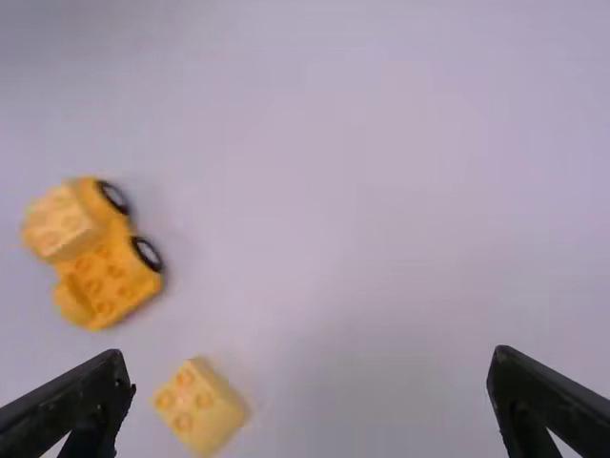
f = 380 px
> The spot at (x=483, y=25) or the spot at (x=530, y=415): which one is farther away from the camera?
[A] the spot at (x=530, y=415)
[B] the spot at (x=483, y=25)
[B] the spot at (x=483, y=25)
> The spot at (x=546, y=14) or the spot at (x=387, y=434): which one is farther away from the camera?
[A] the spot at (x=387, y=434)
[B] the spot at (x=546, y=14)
[B] the spot at (x=546, y=14)
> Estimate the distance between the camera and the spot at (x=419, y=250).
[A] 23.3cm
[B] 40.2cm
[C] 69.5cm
[A] 23.3cm
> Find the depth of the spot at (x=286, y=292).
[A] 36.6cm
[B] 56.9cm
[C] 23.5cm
[C] 23.5cm
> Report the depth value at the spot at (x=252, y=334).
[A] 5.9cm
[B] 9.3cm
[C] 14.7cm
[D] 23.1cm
[D] 23.1cm
